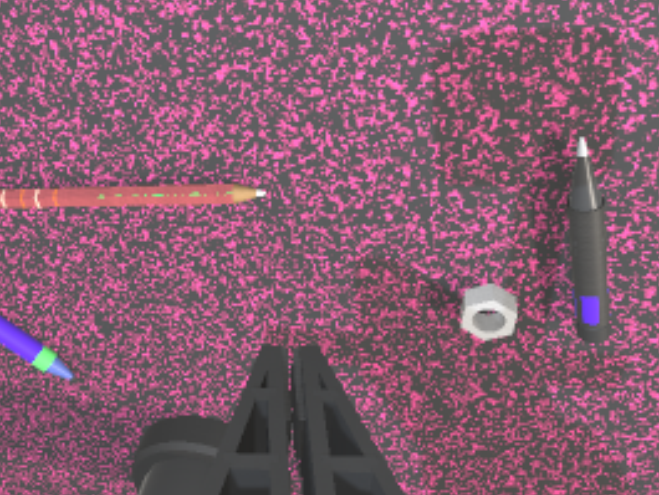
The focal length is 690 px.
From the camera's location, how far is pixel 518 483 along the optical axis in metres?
0.365

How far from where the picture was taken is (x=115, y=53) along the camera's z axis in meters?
0.243

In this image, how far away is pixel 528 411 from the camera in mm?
331

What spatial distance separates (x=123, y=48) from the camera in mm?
241

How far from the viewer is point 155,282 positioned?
0.314 meters

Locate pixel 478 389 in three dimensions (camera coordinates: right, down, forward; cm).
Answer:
(6.4, 6.2, 32.7)

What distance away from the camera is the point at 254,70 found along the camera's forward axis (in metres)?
0.241

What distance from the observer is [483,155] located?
0.825 ft

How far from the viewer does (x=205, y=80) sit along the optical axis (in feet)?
0.806

